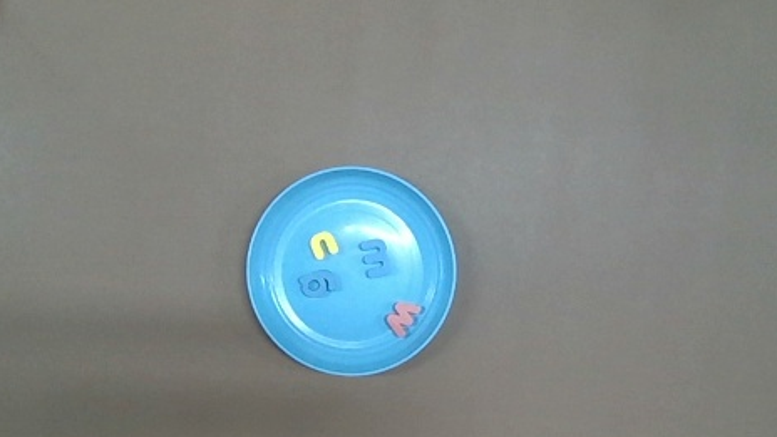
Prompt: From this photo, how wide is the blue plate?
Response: About 20 centimetres

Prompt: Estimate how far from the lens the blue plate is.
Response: About 63 centimetres

